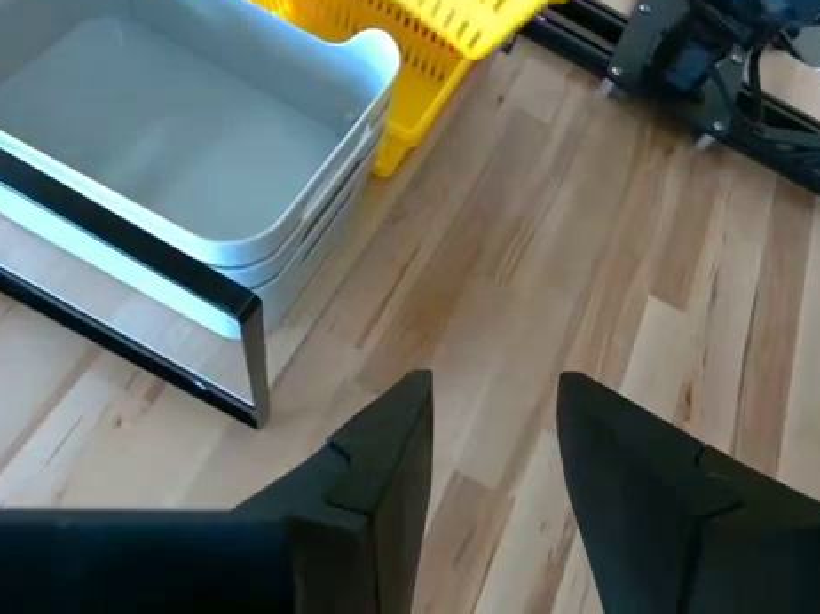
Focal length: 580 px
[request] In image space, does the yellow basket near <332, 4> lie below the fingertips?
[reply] no
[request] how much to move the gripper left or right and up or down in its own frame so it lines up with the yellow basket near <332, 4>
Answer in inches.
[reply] 3.9 inches to the left, 4.6 inches up
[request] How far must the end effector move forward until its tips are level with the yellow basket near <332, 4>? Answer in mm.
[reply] 371 millimetres
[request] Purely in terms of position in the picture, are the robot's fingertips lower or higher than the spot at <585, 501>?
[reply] higher
